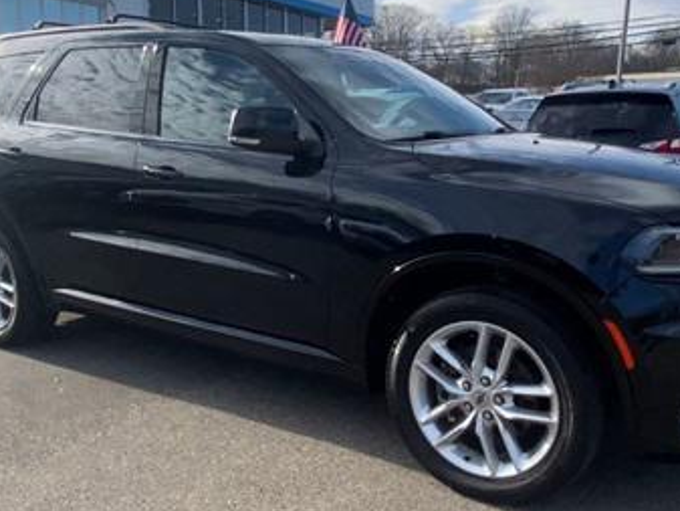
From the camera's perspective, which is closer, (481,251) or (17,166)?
(481,251)

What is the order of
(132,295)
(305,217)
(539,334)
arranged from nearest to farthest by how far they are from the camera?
(539,334) < (305,217) < (132,295)

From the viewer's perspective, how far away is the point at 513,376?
10.1ft

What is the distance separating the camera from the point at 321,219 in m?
3.40

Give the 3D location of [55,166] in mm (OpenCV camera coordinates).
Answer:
(-1545, -482, 4407)

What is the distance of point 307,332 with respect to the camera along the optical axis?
3.55 m

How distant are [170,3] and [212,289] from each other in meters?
19.9

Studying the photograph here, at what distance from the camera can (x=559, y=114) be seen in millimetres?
7333

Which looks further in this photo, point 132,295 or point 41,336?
point 41,336

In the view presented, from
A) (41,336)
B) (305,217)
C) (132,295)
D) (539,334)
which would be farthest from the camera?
(41,336)

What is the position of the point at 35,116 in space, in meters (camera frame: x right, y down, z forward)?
(-1.74, -0.80, 4.64)

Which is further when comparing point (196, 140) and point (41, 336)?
point (41, 336)

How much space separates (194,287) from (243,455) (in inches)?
34.1

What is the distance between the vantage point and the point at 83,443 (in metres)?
3.64

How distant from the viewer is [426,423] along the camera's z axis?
323cm

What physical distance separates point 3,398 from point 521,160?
2.87m

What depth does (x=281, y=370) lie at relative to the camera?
4.56m

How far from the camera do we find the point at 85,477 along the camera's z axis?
3317mm

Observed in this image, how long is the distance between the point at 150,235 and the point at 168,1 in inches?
768

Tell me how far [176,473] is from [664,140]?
5318mm

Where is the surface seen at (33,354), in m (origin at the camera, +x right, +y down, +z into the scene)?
(-1.84, 0.59, 4.85)

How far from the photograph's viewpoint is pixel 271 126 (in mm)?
3352

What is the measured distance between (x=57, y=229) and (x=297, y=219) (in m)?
1.67
